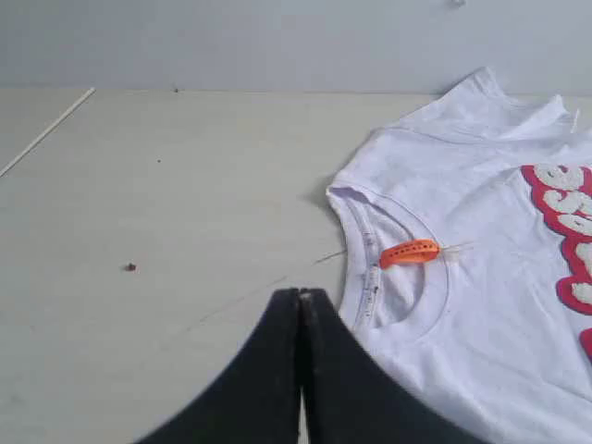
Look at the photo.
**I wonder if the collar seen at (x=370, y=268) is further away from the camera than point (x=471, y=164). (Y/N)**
N

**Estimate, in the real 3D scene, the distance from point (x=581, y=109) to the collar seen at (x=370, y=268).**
It's about 0.437m.

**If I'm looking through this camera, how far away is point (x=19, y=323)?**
The camera is 0.336m from point (x=19, y=323).

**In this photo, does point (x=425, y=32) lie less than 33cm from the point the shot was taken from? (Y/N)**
N

